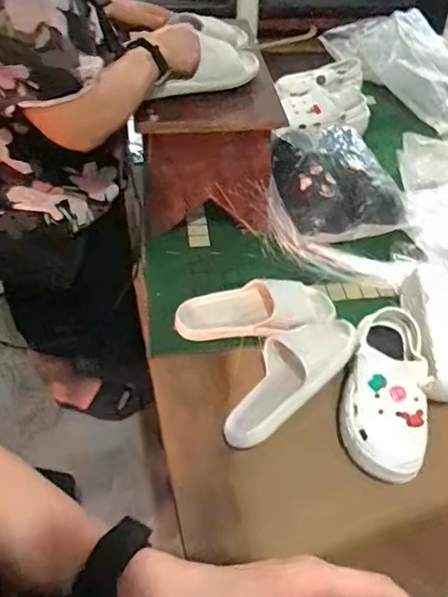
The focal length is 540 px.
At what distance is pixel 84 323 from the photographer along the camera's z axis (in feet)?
3.655

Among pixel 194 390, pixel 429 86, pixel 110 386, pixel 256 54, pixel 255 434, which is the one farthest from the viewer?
pixel 110 386

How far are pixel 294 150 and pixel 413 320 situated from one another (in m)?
0.405

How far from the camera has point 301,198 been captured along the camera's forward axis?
983 mm

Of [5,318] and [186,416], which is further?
[5,318]

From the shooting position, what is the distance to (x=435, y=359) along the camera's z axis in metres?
0.765

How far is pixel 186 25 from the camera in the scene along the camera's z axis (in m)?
0.824

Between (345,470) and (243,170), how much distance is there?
0.518 metres

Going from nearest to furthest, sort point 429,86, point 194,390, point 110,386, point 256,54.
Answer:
point 194,390
point 256,54
point 429,86
point 110,386

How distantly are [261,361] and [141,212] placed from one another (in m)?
0.361

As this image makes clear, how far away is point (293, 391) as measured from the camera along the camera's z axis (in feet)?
2.533

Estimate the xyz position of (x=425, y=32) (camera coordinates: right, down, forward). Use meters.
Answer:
(0.511, -0.675, 1.300)

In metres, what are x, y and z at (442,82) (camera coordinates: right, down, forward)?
(0.541, -0.534, 1.275)

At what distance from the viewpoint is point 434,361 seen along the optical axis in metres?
0.759

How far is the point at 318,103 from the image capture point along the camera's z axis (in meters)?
1.170

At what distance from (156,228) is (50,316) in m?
0.287

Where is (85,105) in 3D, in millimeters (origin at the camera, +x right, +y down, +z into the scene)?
(-168, -235, 639)

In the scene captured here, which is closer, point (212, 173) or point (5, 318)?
point (212, 173)

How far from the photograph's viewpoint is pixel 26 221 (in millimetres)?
809

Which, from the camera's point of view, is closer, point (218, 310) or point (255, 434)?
point (255, 434)

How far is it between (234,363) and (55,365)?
0.556 meters

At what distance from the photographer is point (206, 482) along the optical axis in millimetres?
747

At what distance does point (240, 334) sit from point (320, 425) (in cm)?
19.5
